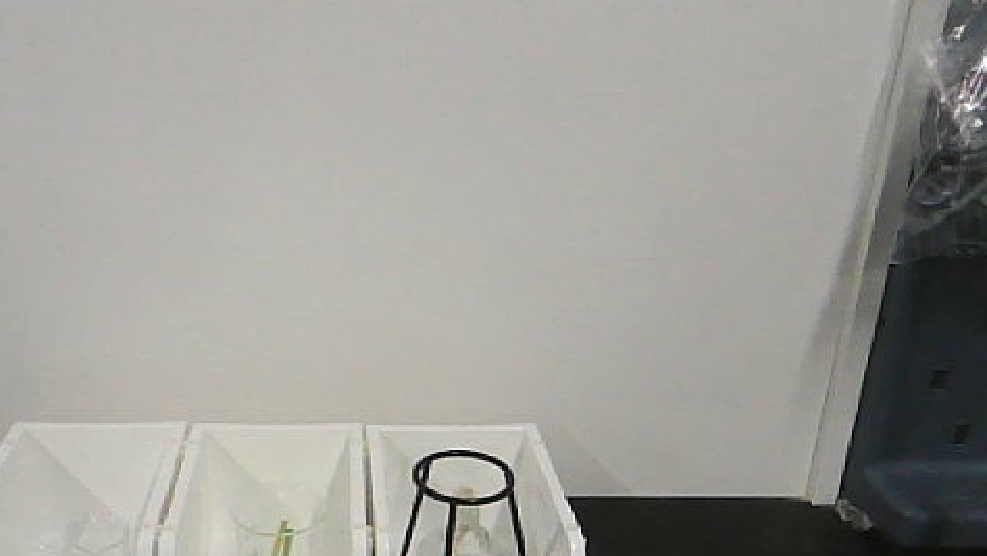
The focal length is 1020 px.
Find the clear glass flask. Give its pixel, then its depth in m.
(473, 550), 0.851 m
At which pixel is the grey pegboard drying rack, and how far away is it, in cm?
(935, 459), 97.7 cm
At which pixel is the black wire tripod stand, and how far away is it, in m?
(421, 486), 0.933 m
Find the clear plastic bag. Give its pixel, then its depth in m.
(965, 188), 0.814 m
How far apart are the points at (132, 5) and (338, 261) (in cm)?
27.3
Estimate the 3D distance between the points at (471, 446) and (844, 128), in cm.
42.2
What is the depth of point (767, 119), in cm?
88.3
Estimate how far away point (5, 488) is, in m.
0.85
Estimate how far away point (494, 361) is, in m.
0.96
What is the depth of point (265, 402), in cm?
98.5
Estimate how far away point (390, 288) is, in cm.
93.8
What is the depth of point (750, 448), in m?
1.01
